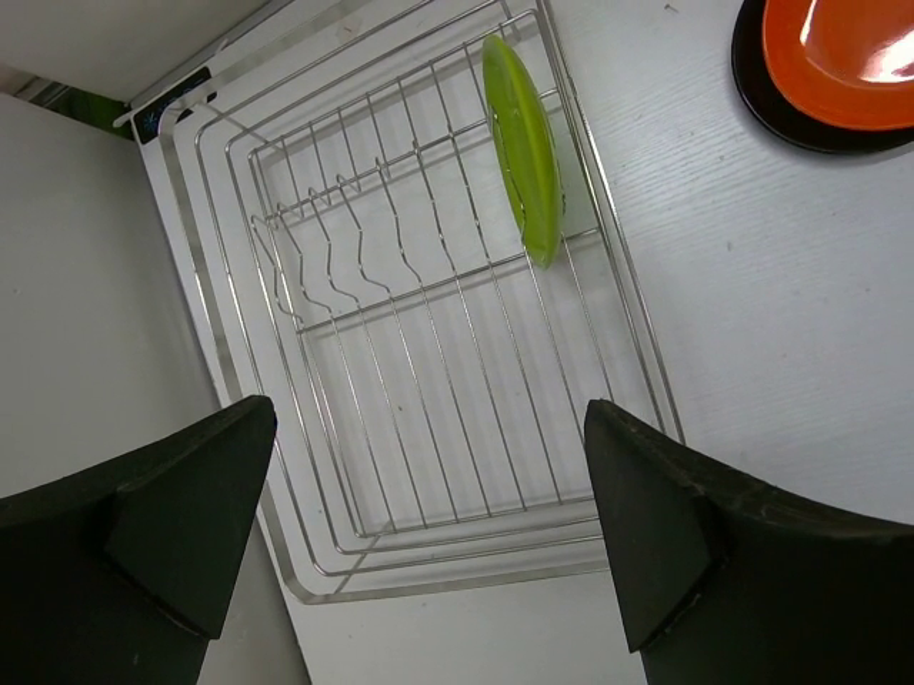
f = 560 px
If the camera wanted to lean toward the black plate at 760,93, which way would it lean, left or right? right
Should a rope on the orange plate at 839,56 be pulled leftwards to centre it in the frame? yes
